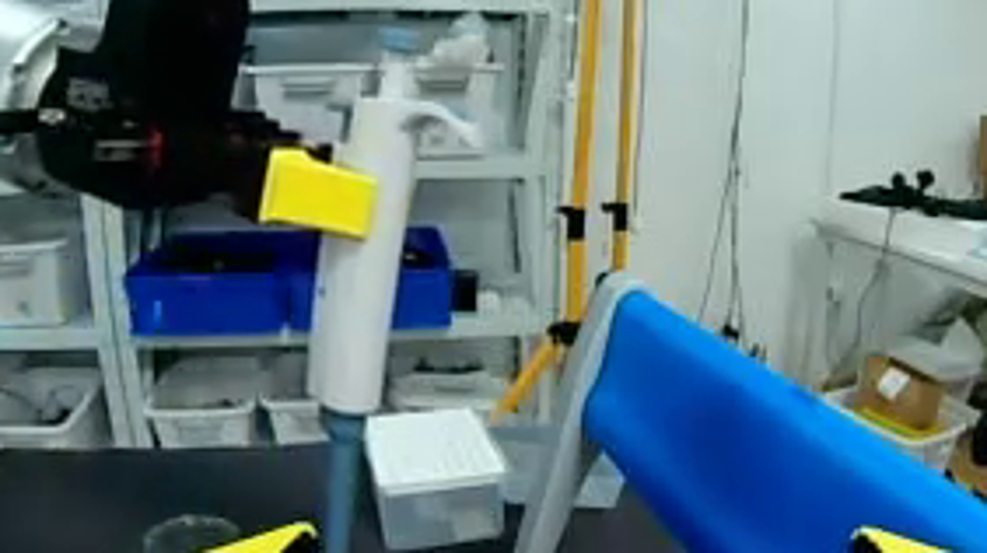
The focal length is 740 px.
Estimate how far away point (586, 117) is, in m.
1.775
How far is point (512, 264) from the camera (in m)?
2.431
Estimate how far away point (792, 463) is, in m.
0.206
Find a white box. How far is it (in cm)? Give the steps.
Position in the image: (439, 467)
Edges: (376, 485), (502, 471)
Span in pixels = sqrt((502 - 376)^2 + (485 - 471)^2) = 127 px
Real span ≈ 10.0 cm
Depth = focal length * real span / span in pixels = 740 * 10.0 / 127 = 58.3 cm
